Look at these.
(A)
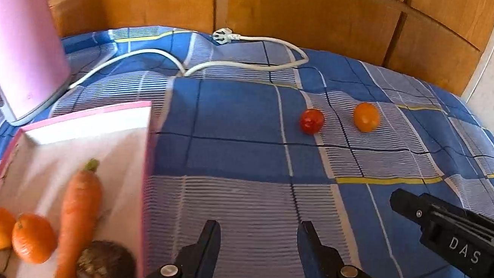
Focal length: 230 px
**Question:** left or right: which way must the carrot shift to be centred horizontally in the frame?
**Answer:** right

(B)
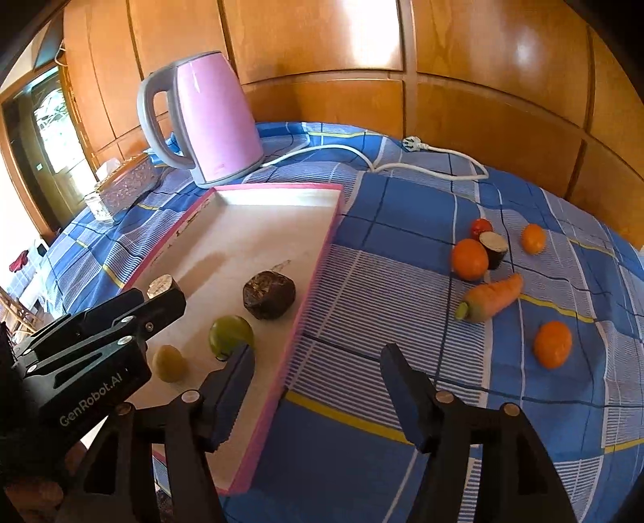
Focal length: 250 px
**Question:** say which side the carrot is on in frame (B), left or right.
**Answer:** right

